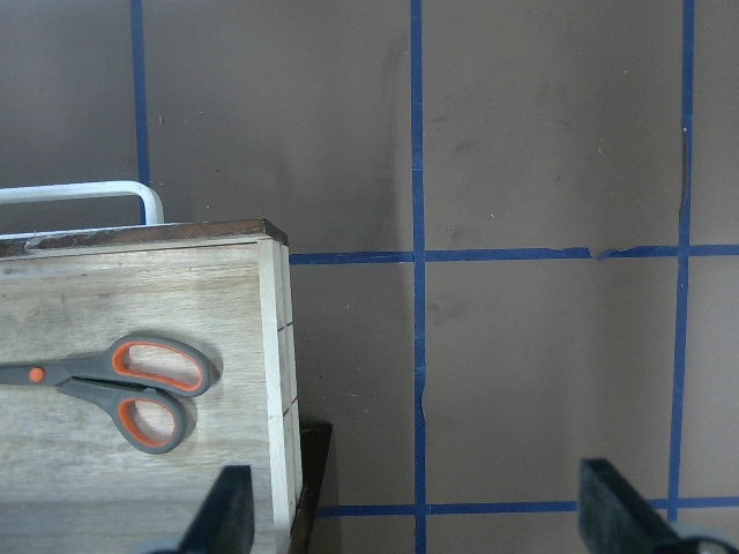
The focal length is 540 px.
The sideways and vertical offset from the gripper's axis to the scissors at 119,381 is 18.7 cm left and 3.4 cm down.
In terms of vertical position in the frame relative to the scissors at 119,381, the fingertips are further down.
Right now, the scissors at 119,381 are 27.8 cm from the gripper tips.
